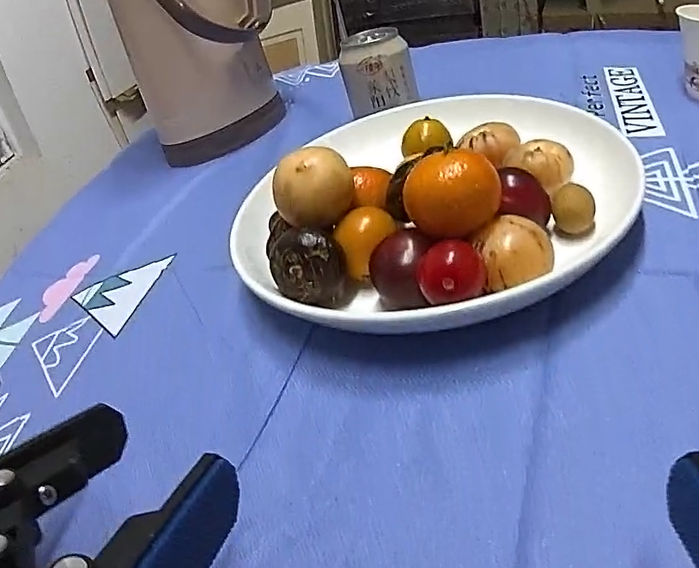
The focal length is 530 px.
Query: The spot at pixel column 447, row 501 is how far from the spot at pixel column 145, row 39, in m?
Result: 0.52
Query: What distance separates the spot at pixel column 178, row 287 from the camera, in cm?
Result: 37
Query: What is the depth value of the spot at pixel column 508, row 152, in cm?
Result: 32
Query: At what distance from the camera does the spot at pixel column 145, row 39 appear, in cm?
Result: 49
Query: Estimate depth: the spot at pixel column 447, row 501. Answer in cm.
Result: 19
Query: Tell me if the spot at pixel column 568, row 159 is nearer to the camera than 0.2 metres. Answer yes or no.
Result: no
